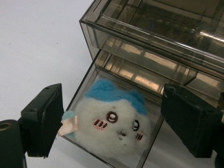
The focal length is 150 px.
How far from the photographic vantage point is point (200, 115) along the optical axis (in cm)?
7.0

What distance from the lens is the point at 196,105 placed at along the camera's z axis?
7.4 cm

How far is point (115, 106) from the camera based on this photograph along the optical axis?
0.109 meters

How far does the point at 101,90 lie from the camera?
11.3 centimetres

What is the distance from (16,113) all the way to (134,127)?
15.6 centimetres

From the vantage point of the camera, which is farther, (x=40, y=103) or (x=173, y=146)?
(x=173, y=146)

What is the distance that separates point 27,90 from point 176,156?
0.194 m

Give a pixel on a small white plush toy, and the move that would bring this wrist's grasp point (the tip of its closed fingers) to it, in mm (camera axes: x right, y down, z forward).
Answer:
(113, 124), offset (2, 19, -7)

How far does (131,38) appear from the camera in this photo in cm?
9.1

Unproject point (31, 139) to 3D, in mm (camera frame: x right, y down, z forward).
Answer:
(-36, 25, 64)

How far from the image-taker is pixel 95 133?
0.340 ft

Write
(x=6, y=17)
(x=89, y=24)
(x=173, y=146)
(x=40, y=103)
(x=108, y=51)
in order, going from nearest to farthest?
(x=40, y=103)
(x=89, y=24)
(x=108, y=51)
(x=173, y=146)
(x=6, y=17)

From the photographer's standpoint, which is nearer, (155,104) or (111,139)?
(111,139)

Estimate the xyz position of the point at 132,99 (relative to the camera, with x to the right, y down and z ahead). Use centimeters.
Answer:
(1.6, 1.2, 11.8)

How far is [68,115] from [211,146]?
0.080 meters

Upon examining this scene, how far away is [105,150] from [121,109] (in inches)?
1.22

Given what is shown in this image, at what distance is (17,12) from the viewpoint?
236 mm

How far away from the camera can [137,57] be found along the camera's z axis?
0.109 m
